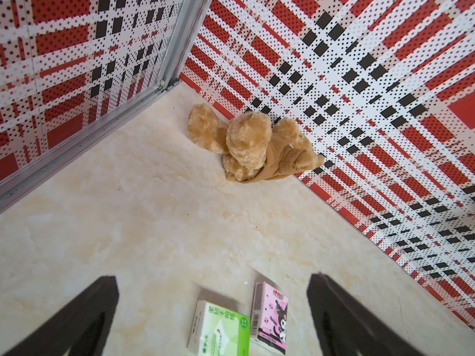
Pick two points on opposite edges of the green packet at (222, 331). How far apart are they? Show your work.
True size ≈ 7.8 cm
Edges: (192, 325), (249, 337)
Size in the image = √((249 - 192)² + (337 - 325)²) = 58 px
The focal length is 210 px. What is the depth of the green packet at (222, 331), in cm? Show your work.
Distance from the camera = focal length × true size / size in the image = 210 × 7.8 / 58 = 28.2 cm
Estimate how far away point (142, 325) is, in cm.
25.2
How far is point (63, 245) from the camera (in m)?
0.254
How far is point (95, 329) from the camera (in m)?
0.083
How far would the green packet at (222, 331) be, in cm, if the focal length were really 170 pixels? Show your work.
Distance from the camera = focal length × true size / size in the image = 170 × 7.8 / 58 = 22.9 cm
